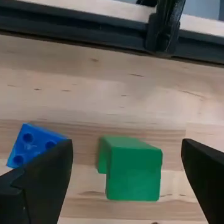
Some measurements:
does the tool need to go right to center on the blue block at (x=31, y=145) No
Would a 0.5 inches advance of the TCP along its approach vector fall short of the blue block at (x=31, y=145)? Yes
